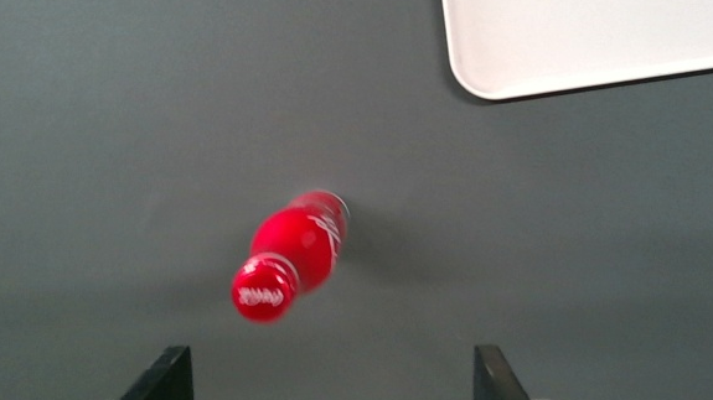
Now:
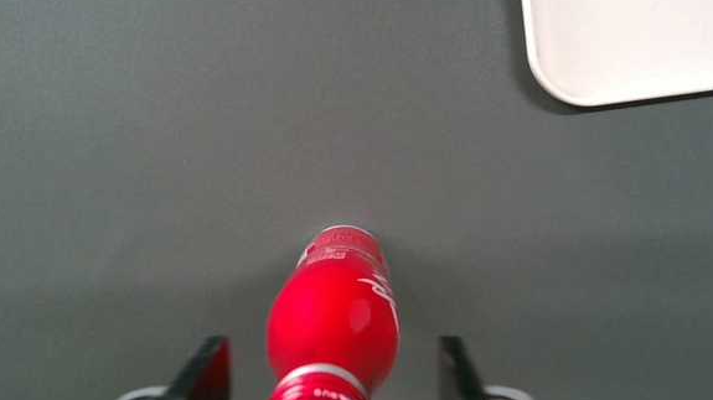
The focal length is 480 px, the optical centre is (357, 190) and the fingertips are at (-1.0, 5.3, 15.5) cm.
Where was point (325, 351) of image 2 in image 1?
[276, 251]
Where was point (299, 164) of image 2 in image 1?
[286, 144]
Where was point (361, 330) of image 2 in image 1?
[308, 246]
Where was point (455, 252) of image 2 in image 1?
[402, 211]
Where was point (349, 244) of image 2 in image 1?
[314, 200]
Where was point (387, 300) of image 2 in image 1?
[326, 231]
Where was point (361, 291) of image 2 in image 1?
[311, 225]
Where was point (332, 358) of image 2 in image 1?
[279, 254]
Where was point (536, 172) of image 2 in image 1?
[458, 149]
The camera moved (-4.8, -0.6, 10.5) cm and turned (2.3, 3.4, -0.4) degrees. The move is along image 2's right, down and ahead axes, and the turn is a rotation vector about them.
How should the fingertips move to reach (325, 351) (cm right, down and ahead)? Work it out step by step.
Match in image 1: (276, 251)
Lens distortion: small
Without the rotation = (276, 251) rotated by (-2.3, -3.4, 0.4) degrees = (245, 271)
Parallax in x = 245 - 325 = -80 px
Pixels from centre = 245 - 357 = -112 px
Depth = (focal length * move right - pixels from centre * move ahead) / parallax = (480 * (-4.8) - (-112) * 10.5) / (-80) = (-2304 - (-1176)) / (-80) = -1128 / (-80) = 14.1 cm
Right of the camera = (x - centre x) * depth / focal length = (325 - 357) * 14.1 / 480 = -0.9 cm
Down from the camera = (y - centre y) * depth / focal length = (351 - 190) * 14.1 / 480 = 4.7 cm
From the fingertips = (right, down, depth) - fingertips = (-0.9, 4.7, 14.1) - (-1.0, 5.3, 15.5) = (0.1, -0.6, -1.4) cm
Would closing now pinch that exact spot? yes
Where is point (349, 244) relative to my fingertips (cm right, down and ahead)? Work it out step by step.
Match in image 1: (314, 200)
Lens distortion: small
Without the rotation = (314, 200) rotated by (-2.3, -3.4, 0.4) degrees = (285, 219)
Parallax in x = 285 - 349 = -64 px
Pixels from centre = 285 - 357 = -72 px
Depth = (focal length * move right - pixels from centre * move ahead) / parallax = (480 * (-4.8) - (-72) * 10.5) / (-64) = (-2304 - (-756)) / (-64) = -1548 / (-64) = 24.2 cm
Right of the camera = (x - centre x) * depth / focal length = (349 - 357) * 24.2 / 480 = -0.4 cm
Down from the camera = (y - centre y) * depth / focal length = (244 - 190) * 24.2 / 480 = 2.7 cm
From the fingertips = (right, down, depth) - fingertips = (-0.4, 2.7, 24.2) - (-1.0, 5.3, 15.5) = (0.6, -2.6, 8.7) cm
Would closing now pinch that exact spot? no
